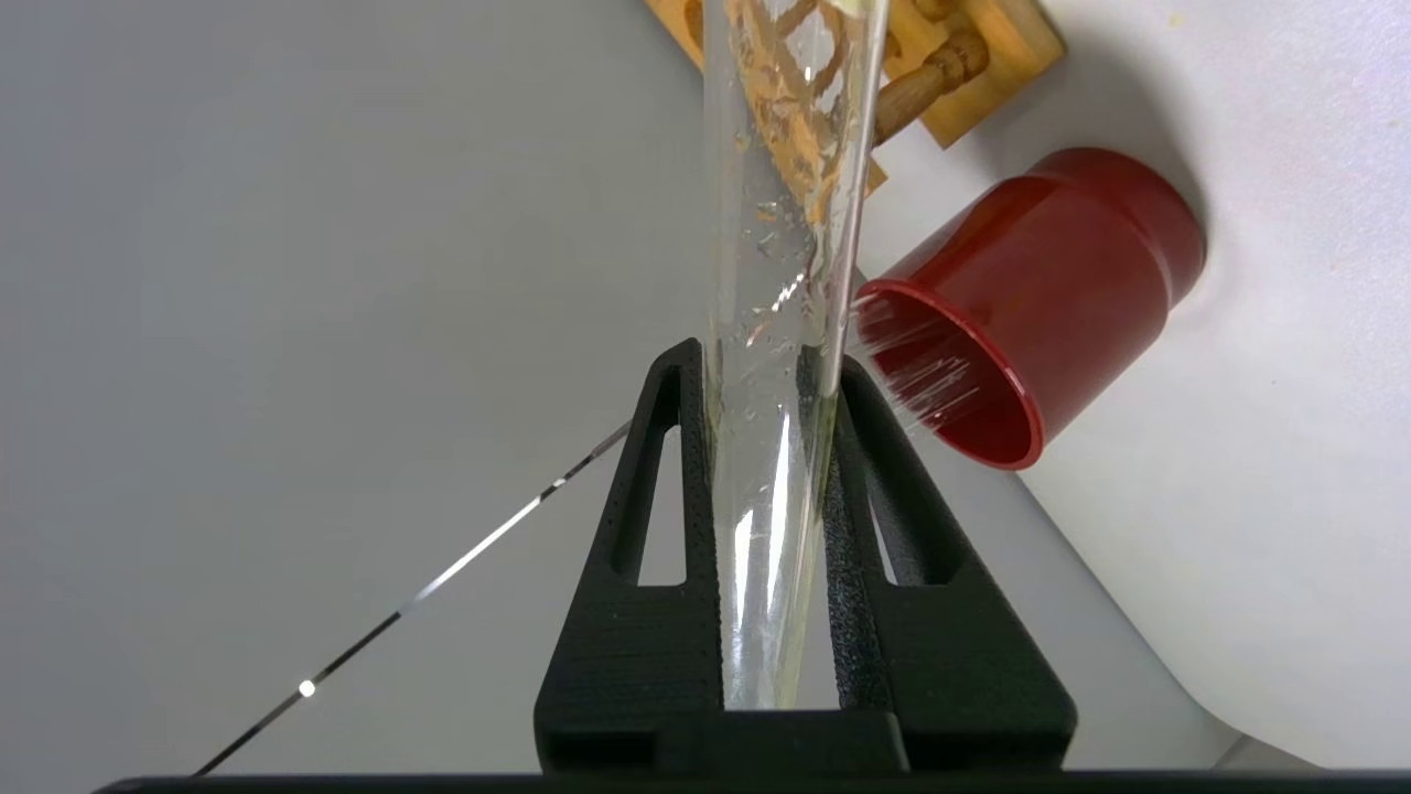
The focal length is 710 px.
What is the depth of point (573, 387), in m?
0.413
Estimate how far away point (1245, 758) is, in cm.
47.1
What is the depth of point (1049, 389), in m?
0.212
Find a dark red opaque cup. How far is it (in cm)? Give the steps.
Position in the image: (1055, 271)
Edges: (958, 215), (1118, 375)
Span in pixels = √((1118 − 958)² + (375 − 215)²) = 226 px
True span ≈ 7.3 cm
Depth = focal length × true span / span in pixels = 710 × 7.3 / 226 = 22.9 cm
